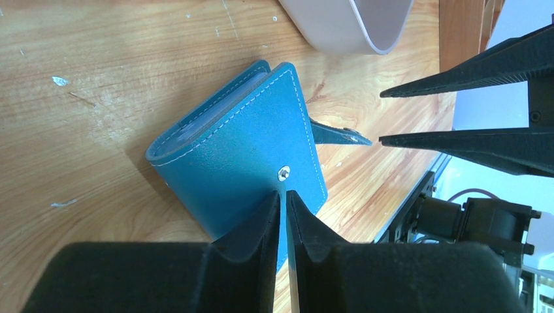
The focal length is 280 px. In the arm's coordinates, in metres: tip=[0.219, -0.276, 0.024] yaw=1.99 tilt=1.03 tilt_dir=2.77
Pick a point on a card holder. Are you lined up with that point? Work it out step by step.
Card holder: at (235, 153)
Going straight down, the gripper lands at: (253, 185)
Offset right in the picture: about -0.032 m
Offset up in the picture: about 0.027 m
Picture right, in the arm's axes = (cos(yaw), sin(yaw)) = (cos(1.99), sin(1.99)) = (-0.407, 0.913)
Picture up, in the arm's axes = (-sin(yaw), cos(yaw)) = (-0.913, -0.407)
Move = offset right * picture right + offset up * picture up = -0.032 * (-0.407, 0.913) + 0.027 * (-0.913, -0.407) = (-0.012, -0.040) m
New position = tip + move = (0.219, -0.276) + (-0.012, -0.040) = (0.207, -0.316) m
Distance to move = sqrt((-0.012)^2 + (-0.040)^2) = 0.042 m
Lined up (within 0.02 m)? 0.042 >= 0.02, so no
